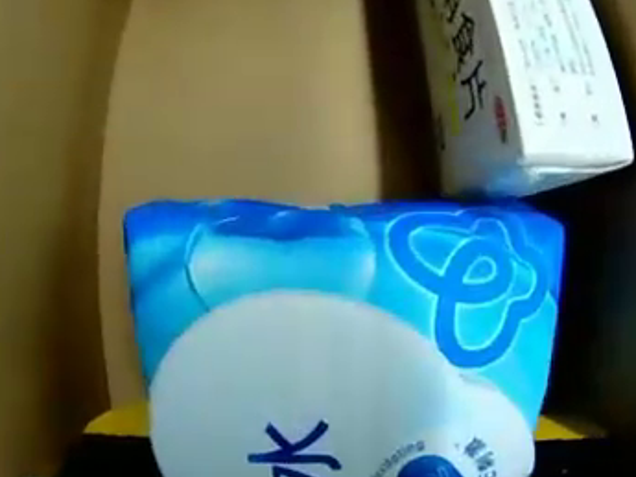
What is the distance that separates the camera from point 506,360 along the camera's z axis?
6.7cm

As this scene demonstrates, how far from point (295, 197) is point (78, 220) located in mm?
74

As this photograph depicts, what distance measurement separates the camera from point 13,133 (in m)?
0.078

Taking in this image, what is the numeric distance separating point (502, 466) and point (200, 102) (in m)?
0.137

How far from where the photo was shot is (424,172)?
0.399 ft

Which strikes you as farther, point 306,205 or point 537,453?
point 306,205

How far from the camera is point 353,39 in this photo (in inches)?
4.89

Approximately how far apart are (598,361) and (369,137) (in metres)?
0.095

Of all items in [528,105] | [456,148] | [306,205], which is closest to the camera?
[528,105]

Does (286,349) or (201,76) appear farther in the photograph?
(201,76)

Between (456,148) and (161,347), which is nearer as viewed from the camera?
(161,347)

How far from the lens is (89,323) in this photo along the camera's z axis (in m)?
0.117

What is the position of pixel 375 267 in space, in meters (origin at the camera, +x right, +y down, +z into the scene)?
(0.010, 0.005, 0.068)

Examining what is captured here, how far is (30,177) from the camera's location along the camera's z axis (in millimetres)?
87

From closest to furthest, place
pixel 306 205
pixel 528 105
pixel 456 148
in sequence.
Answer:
1. pixel 528 105
2. pixel 456 148
3. pixel 306 205

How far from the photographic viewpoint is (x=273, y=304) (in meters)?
0.064

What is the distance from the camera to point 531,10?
5.9 centimetres

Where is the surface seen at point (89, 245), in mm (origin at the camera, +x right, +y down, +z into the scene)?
(-80, 3, 119)

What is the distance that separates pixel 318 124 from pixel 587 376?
0.109m

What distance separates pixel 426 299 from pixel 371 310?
0.035ft

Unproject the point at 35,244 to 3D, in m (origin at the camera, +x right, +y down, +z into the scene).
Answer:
(-0.082, 0.002, 0.091)

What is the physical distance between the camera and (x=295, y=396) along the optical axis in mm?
62

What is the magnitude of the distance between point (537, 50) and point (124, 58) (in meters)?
0.139
